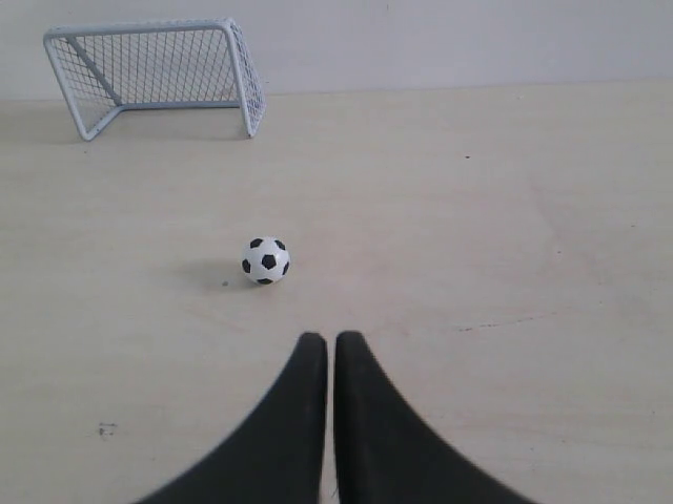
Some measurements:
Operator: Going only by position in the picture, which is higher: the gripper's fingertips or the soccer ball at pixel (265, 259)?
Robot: the soccer ball at pixel (265, 259)
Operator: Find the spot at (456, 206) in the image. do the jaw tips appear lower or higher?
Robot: lower
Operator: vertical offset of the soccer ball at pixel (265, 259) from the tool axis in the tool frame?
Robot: down by 77mm
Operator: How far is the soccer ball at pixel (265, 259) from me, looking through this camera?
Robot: 372mm
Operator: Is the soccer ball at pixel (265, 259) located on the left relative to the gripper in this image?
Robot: yes
